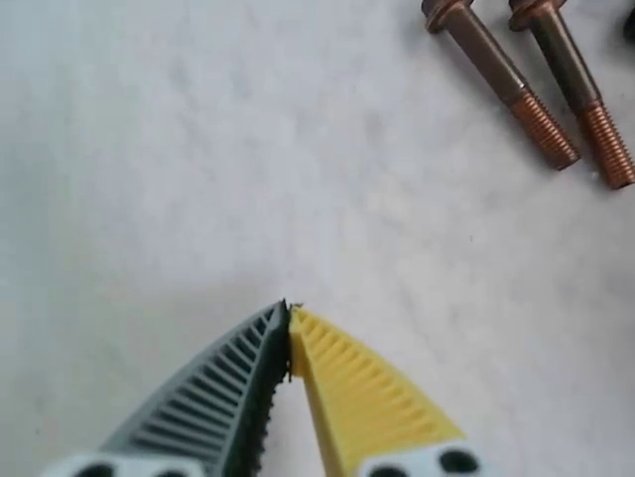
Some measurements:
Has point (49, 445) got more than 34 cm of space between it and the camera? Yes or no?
no
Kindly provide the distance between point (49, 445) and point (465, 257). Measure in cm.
14.6 cm
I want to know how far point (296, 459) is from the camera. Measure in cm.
13.7 cm
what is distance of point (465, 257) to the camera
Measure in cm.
14.7 cm
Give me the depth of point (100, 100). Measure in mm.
166 mm
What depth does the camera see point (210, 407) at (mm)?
90 mm
